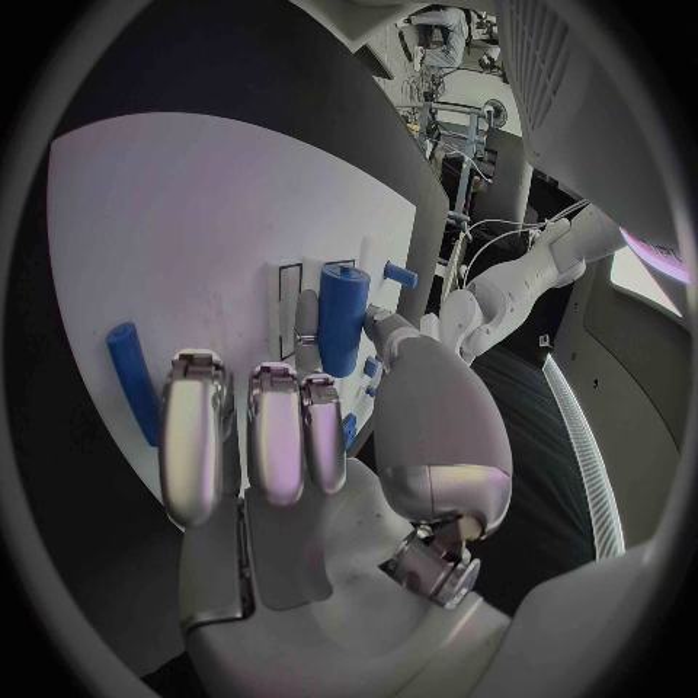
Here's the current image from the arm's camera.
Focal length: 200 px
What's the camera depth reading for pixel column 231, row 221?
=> 8.6 centimetres
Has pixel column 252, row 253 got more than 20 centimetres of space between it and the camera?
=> no
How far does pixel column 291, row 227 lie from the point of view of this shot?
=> 11.9 centimetres
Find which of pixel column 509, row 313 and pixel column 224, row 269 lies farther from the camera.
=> pixel column 509, row 313
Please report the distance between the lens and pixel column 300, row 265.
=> 12.3 centimetres
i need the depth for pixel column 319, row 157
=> 11.5 centimetres
